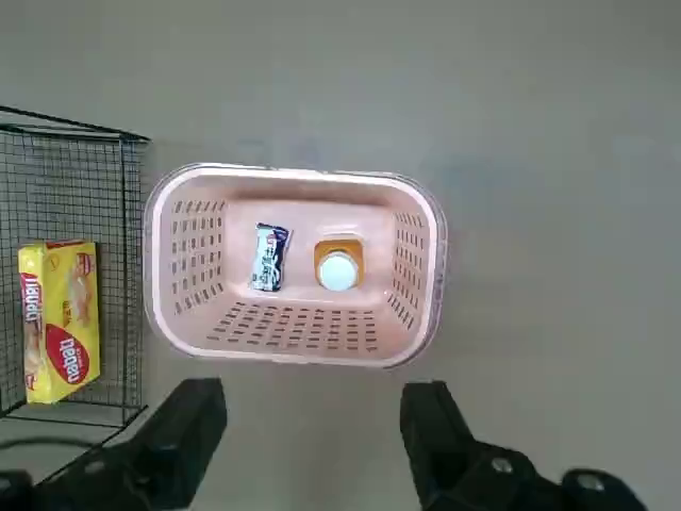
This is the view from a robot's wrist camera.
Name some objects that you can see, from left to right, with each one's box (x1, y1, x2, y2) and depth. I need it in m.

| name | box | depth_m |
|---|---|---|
| black wire basket | [0, 106, 149, 429] | 0.572 |
| yellow snack package | [18, 241, 100, 403] | 0.516 |
| pink plastic basket | [145, 164, 447, 367] | 0.496 |
| blue white snack packet | [250, 222, 289, 292] | 0.555 |
| orange bottle | [314, 238, 365, 292] | 0.416 |

